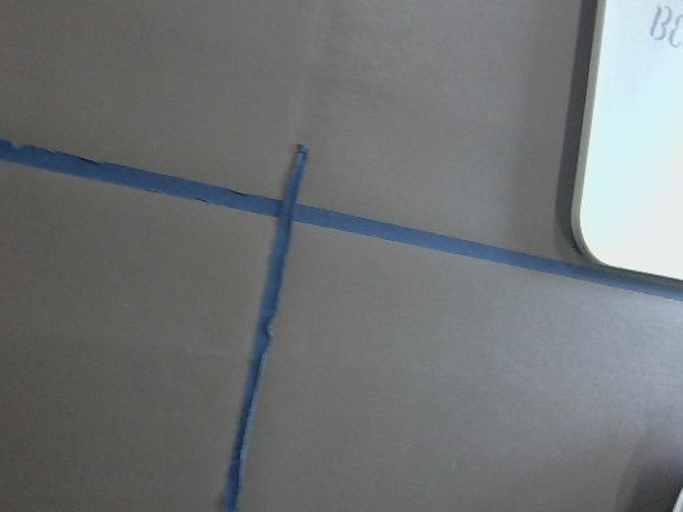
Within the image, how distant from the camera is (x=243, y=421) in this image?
0.31 meters

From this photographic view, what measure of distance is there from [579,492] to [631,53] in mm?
320

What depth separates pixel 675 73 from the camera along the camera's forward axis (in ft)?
1.49

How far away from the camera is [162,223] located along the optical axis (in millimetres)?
291

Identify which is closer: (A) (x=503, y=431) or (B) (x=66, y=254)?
(B) (x=66, y=254)

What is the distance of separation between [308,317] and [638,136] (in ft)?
0.95

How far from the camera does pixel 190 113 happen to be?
0.974 feet

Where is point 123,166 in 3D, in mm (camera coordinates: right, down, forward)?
(-102, -42, 283)

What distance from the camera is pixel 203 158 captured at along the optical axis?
0.30m

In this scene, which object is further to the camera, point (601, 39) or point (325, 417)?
point (601, 39)

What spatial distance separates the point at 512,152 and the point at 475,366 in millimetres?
141

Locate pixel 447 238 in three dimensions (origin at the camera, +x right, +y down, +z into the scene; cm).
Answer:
(6.5, -1.1, 36.6)

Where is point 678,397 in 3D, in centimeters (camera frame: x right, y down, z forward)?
(26.3, 11.0, 46.2)

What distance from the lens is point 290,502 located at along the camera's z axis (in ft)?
1.05

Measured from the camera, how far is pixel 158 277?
290mm

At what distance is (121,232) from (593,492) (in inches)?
14.34

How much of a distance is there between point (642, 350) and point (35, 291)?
40.6cm

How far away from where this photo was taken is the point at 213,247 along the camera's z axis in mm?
302

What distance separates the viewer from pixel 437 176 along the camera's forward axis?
1.188ft

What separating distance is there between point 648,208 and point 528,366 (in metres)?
0.16

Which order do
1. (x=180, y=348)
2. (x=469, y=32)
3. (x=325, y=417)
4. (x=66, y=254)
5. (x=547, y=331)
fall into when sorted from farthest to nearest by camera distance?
(x=547, y=331) > (x=469, y=32) > (x=325, y=417) > (x=180, y=348) > (x=66, y=254)

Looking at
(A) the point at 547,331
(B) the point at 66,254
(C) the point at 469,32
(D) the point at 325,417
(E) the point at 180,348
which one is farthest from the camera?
(A) the point at 547,331

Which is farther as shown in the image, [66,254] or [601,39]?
[601,39]
